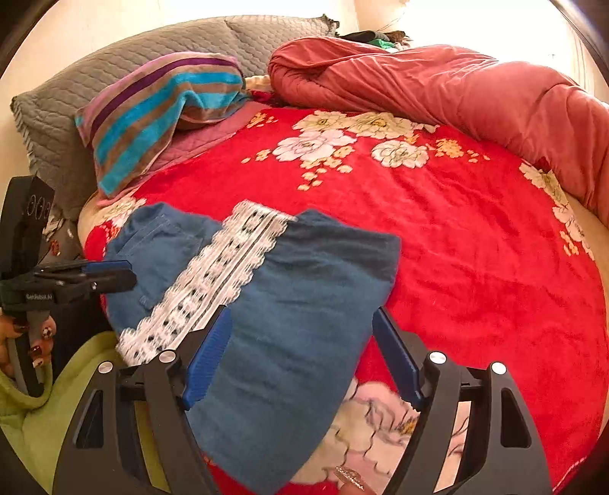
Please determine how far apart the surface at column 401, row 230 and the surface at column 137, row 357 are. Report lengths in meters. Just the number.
0.287

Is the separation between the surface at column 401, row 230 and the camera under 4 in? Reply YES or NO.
NO

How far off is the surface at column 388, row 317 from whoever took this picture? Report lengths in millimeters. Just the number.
100

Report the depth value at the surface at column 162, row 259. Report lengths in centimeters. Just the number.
23.3

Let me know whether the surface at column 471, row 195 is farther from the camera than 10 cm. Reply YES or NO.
YES

